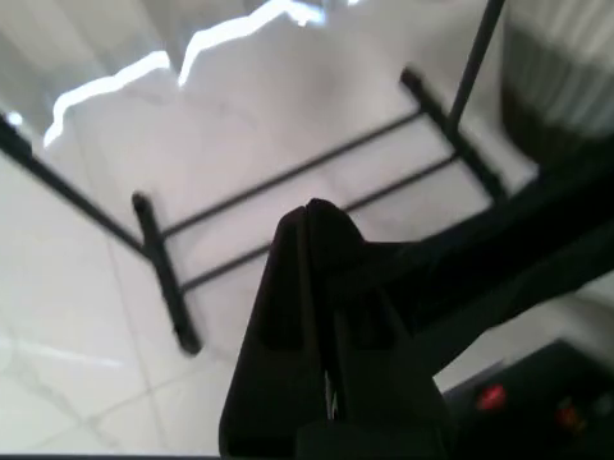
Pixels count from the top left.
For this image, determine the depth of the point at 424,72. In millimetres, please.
About 1044mm.
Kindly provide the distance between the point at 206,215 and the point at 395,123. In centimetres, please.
About 48.7cm, straight-line.
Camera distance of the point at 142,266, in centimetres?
Approximately 88.5cm.
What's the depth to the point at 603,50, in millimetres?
Its depth is about 613mm.
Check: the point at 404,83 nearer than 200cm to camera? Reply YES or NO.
YES
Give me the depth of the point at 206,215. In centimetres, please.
92.3cm from the camera.
